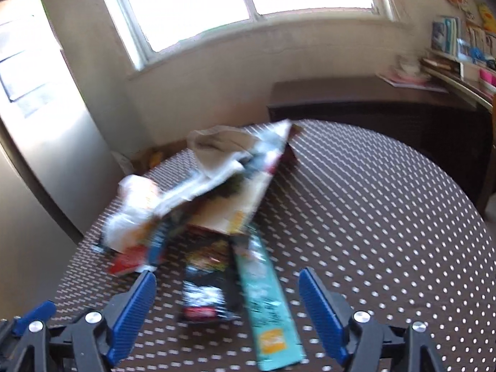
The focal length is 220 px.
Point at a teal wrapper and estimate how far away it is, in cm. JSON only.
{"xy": [277, 341], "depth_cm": 14.4}
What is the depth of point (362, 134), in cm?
30.3
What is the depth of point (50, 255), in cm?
69.2
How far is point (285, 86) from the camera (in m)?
0.848
